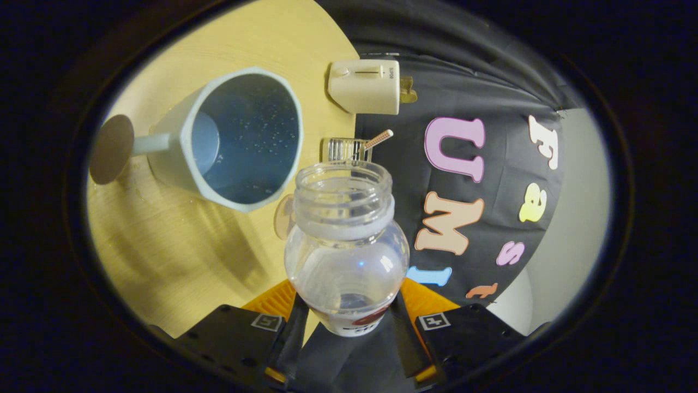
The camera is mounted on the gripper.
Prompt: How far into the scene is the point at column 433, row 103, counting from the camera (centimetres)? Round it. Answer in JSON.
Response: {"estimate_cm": 63}

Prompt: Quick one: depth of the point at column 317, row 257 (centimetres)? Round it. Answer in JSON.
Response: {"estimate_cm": 8}

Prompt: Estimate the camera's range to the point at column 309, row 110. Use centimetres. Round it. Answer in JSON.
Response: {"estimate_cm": 30}

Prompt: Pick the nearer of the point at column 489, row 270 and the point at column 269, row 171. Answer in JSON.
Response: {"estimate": "point at column 269, row 171"}

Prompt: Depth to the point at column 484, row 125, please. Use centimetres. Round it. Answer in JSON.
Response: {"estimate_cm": 59}

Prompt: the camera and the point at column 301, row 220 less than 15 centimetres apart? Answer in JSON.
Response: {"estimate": true}

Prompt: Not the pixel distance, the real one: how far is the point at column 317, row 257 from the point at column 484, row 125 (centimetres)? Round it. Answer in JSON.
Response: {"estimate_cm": 93}

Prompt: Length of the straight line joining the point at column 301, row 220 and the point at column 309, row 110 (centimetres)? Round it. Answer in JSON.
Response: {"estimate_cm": 32}

